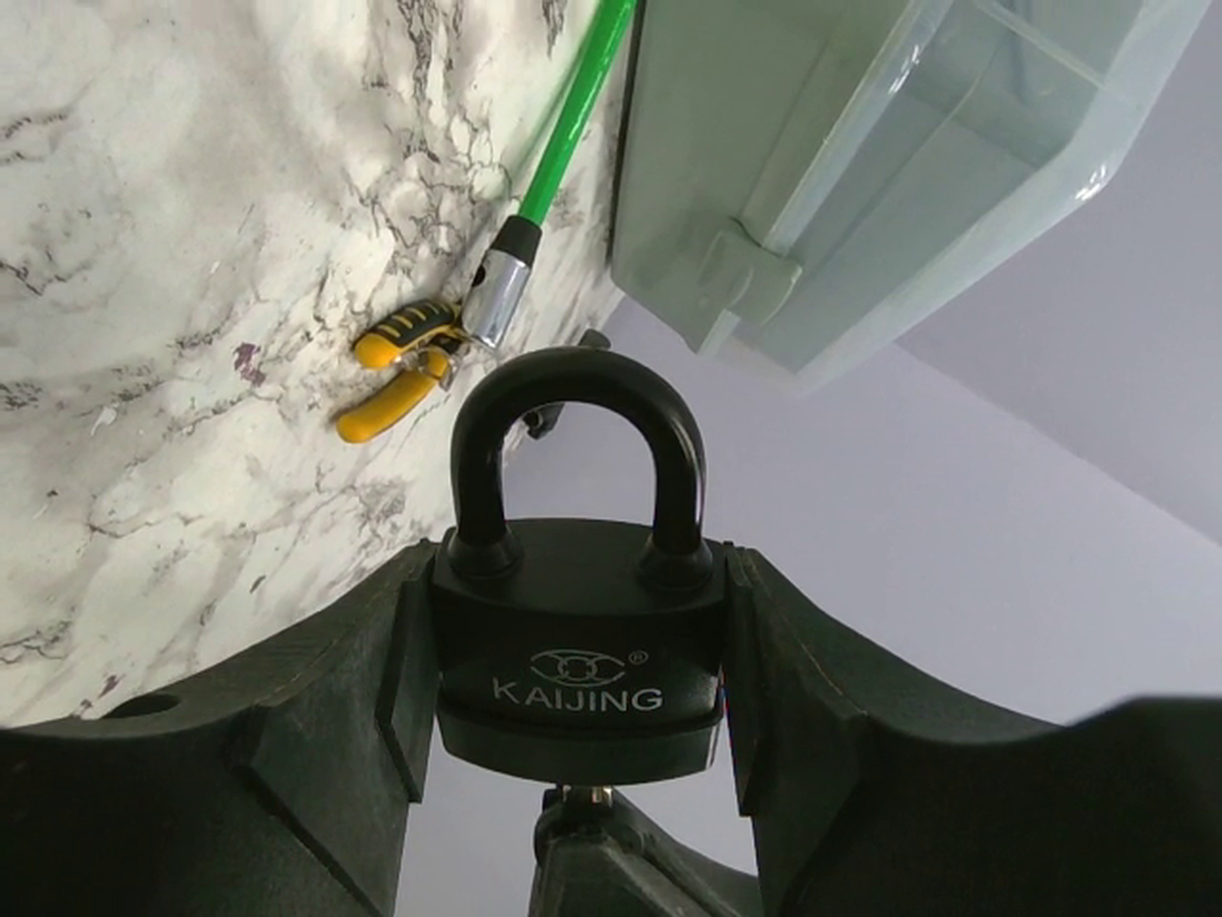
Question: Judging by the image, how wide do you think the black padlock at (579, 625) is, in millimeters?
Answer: 51 mm

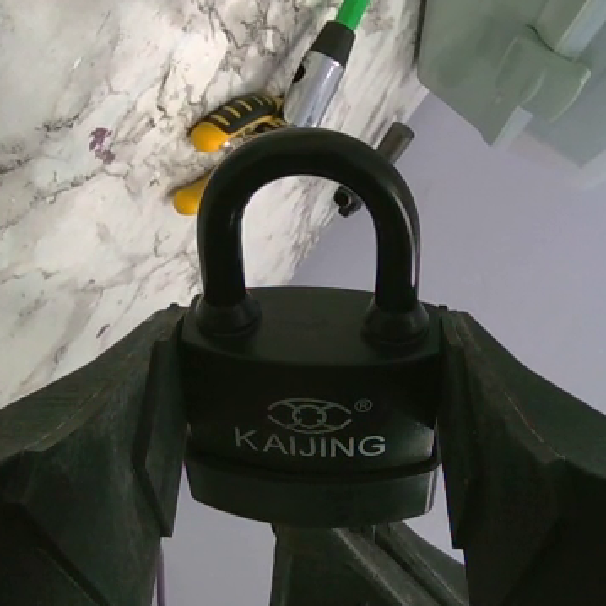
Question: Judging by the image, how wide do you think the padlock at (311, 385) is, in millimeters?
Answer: 52 mm

